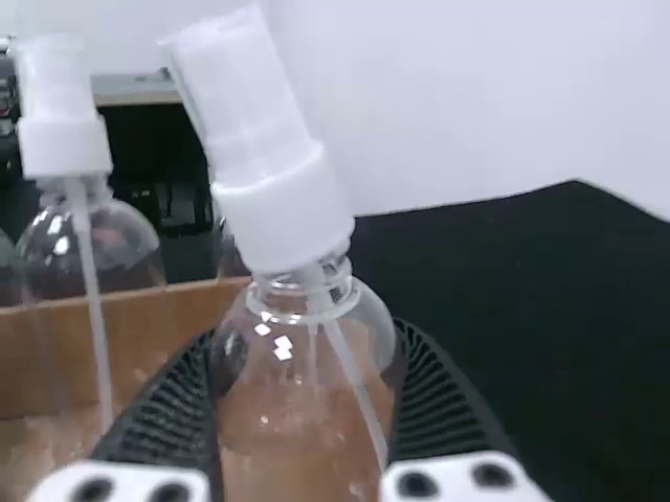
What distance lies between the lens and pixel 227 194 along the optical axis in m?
0.086

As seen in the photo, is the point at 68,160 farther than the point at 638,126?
No

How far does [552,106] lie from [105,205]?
1.783ft

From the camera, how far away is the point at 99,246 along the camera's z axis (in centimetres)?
15.1

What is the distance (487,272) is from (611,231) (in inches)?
4.38

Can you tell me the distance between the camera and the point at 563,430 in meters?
0.186

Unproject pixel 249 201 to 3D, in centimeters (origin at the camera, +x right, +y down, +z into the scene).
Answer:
(-1.4, -0.8, 8.5)

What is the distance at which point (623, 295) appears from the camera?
10.62 inches

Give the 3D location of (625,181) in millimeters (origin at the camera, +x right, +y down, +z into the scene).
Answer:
(295, -63, 476)

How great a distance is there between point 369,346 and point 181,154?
1999 mm

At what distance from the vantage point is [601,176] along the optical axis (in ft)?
1.651

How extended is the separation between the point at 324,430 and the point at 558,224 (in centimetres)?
29.7

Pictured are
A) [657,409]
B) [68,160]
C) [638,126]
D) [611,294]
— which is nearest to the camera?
[68,160]

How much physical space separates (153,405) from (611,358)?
0.215 m

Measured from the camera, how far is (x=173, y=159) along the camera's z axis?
1.955 metres

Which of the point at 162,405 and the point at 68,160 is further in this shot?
the point at 68,160

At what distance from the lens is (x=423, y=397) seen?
0.095 m

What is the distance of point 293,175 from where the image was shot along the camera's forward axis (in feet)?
0.280

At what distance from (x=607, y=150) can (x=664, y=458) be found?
0.395 metres

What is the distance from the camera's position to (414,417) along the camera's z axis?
0.091 m

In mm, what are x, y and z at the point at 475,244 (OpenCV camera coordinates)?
(100, 0, 325)

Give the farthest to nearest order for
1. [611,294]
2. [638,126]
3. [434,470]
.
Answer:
[638,126] → [611,294] → [434,470]

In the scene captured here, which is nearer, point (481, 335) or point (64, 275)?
point (64, 275)
